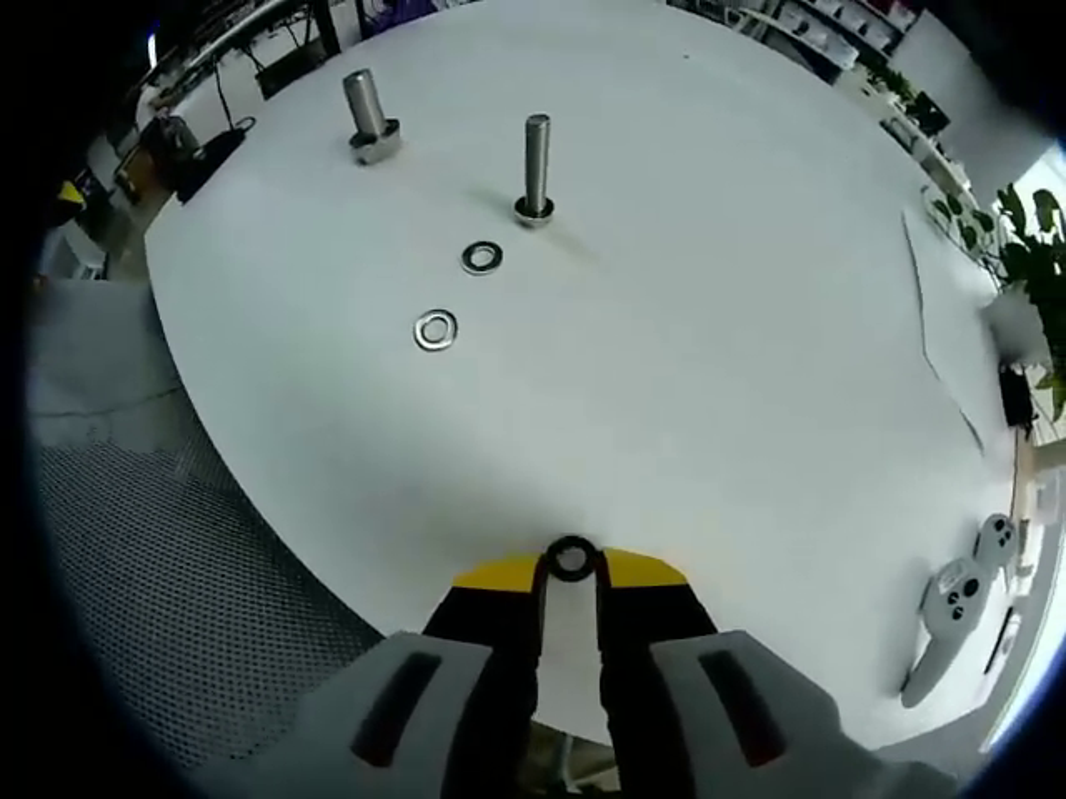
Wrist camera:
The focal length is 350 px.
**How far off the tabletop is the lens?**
It's 5.3 inches up.

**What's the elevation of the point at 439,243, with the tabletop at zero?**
It's 0.0 inches up.

